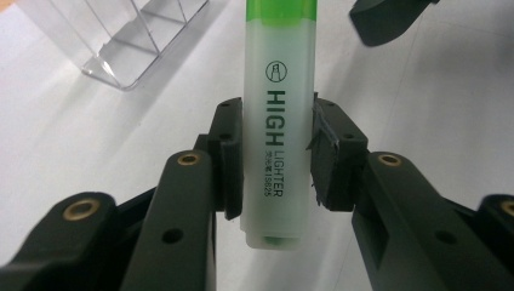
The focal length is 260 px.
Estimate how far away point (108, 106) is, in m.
0.205
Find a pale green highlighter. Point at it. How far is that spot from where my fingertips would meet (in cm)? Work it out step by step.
Where the fingertips would meet: pixel (268, 134), depth ~ 10.8 cm
Pale green highlighter: pixel (280, 20), depth ~ 7.8 cm
Forward = object depth - fingertip depth = 7.8 - 10.8 = -3.0 cm
Right of the fingertips ~ 0.2 cm
Down from the fingertips ~ -3.3 cm
Total distance = sqrt(forward**2 + right**2 + down**2) = sqrt((-3.0)**2 + 0.2**2 + (-3.3)**2) = 4.5 cm
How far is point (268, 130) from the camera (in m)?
0.083
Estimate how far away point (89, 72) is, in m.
0.221
